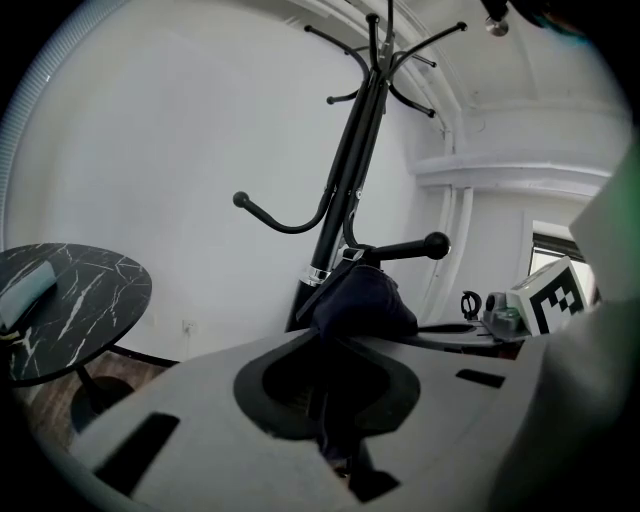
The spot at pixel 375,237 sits 46.2 in from the camera.
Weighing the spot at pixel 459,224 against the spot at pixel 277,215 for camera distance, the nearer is the spot at pixel 277,215.
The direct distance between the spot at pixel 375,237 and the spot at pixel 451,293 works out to 33.0 in.
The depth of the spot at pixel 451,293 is 40.8 in.
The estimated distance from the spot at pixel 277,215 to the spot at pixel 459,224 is 59.7 in.
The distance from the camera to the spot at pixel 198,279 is 24.9 in.
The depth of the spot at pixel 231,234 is 26.7 in.
